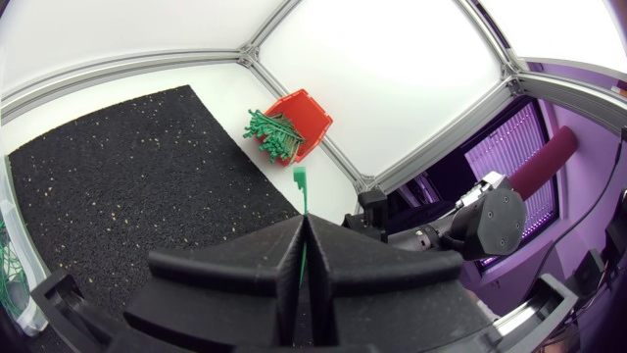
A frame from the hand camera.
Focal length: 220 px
From where this photo was taken, how far away is the spot at pixel (177, 138)? Round it. Estimated at 38cm.
Which one is closer to the lens, the spot at pixel (217, 140) or the spot at pixel (332, 240), in this image? Closer: the spot at pixel (332, 240)
Is distance camera to the spot at pixel (124, 243) smaller than 10cm? No.
Guess how far the spot at pixel (240, 116) is from the lens. Round it. 58cm from the camera.
Is it the case that the spot at pixel (162, 31) is closer to the camera than the spot at pixel (235, 87)? Yes.
